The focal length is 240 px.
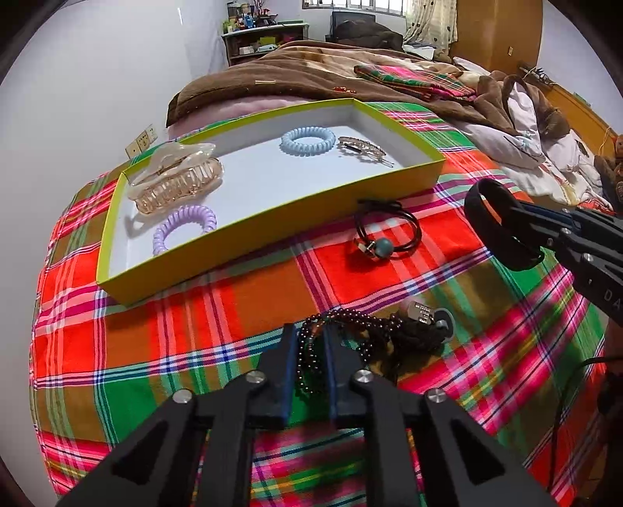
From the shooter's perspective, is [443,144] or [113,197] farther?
[443,144]

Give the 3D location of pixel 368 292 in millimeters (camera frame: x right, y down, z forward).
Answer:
(35, 14, 138)

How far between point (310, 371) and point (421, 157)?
0.199m

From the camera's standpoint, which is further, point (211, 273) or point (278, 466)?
point (211, 273)

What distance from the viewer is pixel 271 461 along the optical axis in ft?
0.295

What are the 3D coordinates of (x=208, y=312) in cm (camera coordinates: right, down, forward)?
(-6.0, 2.6, 13.4)

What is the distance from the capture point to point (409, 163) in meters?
0.201

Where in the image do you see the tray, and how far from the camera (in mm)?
[272, 218], 136 mm

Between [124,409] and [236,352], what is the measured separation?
0.294ft

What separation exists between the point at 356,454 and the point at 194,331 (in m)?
0.112

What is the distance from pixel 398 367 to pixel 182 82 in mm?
1717

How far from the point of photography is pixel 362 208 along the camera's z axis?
165 millimetres

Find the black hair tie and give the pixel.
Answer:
(389, 233)

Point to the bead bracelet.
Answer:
(350,327)

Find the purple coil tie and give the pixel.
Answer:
(185,226)

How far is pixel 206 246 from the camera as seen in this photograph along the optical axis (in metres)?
0.129

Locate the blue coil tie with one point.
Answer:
(307, 140)

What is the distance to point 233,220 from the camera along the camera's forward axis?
0.558 ft

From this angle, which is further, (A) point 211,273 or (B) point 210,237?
(A) point 211,273

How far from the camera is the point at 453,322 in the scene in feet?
0.404

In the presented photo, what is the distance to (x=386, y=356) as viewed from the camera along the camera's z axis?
0.383ft

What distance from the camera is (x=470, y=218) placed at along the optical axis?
0.109m

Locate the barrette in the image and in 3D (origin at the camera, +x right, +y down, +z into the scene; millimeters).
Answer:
(363, 149), at (55, -119, 215)
